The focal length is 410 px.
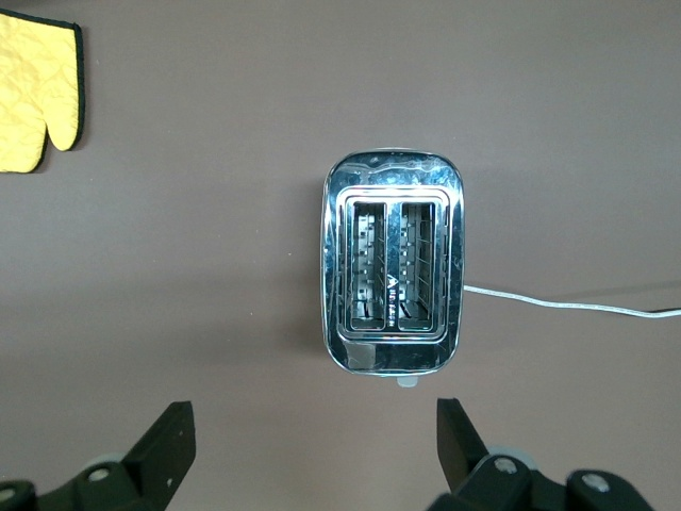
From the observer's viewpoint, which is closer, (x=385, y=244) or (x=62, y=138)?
(x=385, y=244)

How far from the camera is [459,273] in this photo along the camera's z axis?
1.468 ft

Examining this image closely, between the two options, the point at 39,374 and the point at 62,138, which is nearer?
the point at 62,138

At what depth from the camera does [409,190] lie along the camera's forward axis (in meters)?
0.433

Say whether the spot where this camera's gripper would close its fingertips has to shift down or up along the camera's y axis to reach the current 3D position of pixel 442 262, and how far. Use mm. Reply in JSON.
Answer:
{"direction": "up", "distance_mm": 54}

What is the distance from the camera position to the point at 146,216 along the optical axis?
62.7cm

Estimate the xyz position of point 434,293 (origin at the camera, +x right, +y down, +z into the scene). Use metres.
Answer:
(0.102, 0.040, 0.459)

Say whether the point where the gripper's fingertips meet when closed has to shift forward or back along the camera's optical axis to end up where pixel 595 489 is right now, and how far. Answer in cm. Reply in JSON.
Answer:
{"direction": "back", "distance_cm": 7.1}

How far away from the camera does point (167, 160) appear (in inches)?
24.39

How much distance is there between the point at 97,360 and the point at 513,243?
0.672 meters

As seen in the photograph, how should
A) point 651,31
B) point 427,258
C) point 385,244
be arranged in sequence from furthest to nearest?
point 651,31 → point 427,258 → point 385,244

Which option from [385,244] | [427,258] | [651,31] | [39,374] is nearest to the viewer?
[385,244]

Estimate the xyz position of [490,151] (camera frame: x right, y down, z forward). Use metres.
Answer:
(0.218, -0.156, 0.608)

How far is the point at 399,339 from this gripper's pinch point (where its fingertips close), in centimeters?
29.8

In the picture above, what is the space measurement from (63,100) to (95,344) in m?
0.371

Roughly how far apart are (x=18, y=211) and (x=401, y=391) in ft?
2.148

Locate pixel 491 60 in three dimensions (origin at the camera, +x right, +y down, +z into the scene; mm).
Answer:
(216, -287, 596)

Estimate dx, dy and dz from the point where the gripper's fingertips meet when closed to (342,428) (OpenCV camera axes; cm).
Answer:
(0.9, 21.2, 48.8)

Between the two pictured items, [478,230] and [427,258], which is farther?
[478,230]

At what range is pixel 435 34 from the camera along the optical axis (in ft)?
1.952

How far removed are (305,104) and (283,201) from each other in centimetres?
14.7

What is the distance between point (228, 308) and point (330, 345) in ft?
0.800

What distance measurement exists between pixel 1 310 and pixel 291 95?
56.2 centimetres

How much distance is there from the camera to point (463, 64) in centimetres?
59.8

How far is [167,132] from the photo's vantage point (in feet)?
2.021

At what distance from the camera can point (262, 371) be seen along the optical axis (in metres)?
0.646

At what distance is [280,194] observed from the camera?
24.44 inches
